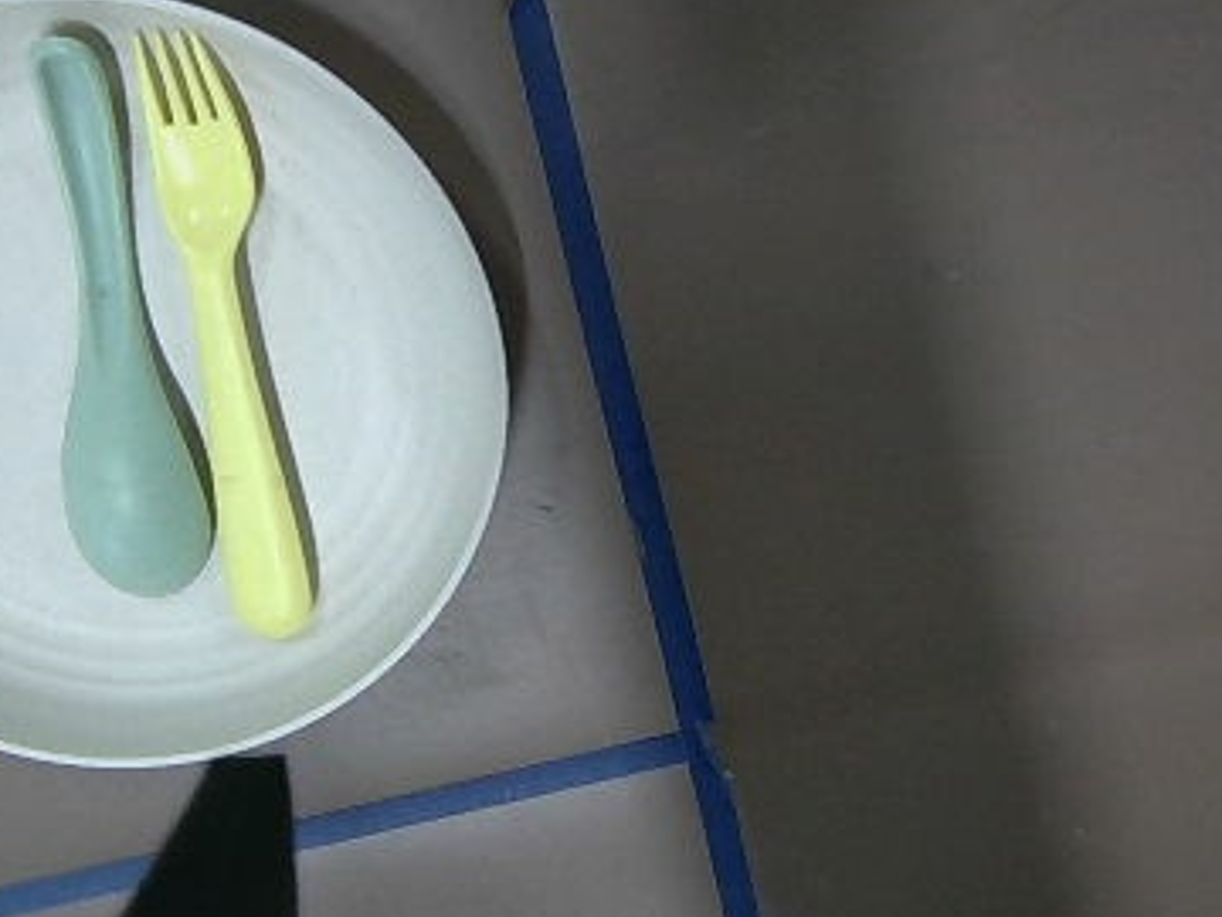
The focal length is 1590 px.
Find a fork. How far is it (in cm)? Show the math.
Position in the image: (198, 117)
Edge pixels: (181, 33), (285, 635)
Size in pixels = √((285 - 181)² + (635 - 33)²) = 611 px
Physical size ≈ 16.0 cm
Depth = focal length · physical size / size in pixels = 1590 · 16.0 / 611 = 41.6 cm
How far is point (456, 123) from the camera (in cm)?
40.6
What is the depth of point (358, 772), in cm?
44.8
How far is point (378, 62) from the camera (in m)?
0.402
